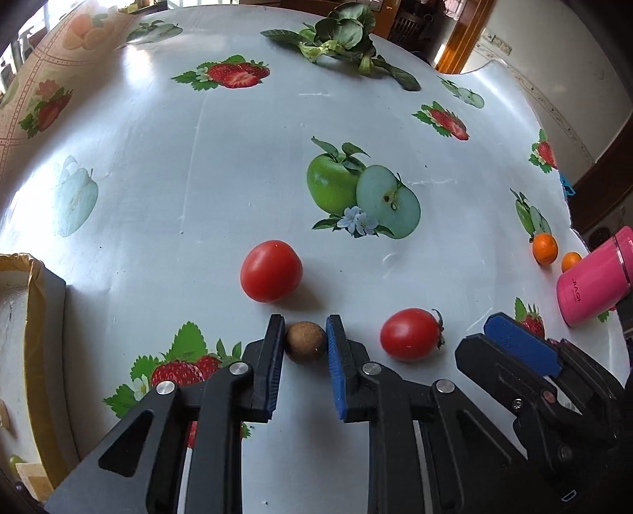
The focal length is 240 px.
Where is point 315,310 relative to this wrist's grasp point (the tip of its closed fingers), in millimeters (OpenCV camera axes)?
(7, -6, 3)

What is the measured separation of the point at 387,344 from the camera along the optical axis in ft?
0.404

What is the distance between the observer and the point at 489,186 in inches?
8.04

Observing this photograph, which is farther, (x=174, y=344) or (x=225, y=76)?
(x=225, y=76)

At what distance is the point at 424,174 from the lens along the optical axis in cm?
18.8

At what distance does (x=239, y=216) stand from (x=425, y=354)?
0.137m

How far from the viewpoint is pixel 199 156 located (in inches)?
5.94

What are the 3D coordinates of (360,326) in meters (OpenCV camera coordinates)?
(0.032, 0.039, 0.133)

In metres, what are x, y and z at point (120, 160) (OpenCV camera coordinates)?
(-0.144, -0.078, 0.140)

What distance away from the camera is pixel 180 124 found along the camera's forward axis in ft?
0.502

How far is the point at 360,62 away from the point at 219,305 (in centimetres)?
30.8

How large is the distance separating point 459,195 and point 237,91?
22.1cm

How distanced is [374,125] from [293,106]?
3.00 inches

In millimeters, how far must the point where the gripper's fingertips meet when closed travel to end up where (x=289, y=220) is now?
63

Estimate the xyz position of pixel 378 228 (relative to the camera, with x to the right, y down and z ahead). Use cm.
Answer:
(5.0, -2.1, 16.0)

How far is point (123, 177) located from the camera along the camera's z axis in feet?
0.452

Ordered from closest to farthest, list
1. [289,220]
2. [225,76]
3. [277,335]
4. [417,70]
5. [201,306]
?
[277,335]
[201,306]
[289,220]
[225,76]
[417,70]

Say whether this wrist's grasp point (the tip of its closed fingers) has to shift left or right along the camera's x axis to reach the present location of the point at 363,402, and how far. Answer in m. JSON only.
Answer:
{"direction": "right", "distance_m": 0.019}

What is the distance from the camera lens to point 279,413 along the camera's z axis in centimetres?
10.7

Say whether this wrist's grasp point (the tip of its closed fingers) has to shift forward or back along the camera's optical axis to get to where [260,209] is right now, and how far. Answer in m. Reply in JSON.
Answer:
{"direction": "forward", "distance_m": 0.019}

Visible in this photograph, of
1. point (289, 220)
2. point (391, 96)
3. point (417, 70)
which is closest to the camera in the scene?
point (289, 220)

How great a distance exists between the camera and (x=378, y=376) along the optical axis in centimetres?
7.3

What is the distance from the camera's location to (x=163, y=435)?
0.045 m

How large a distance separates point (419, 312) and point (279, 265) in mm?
79

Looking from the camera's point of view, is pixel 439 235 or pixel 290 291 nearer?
pixel 290 291

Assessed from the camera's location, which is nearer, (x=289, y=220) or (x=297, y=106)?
(x=289, y=220)

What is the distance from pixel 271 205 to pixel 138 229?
0.297ft
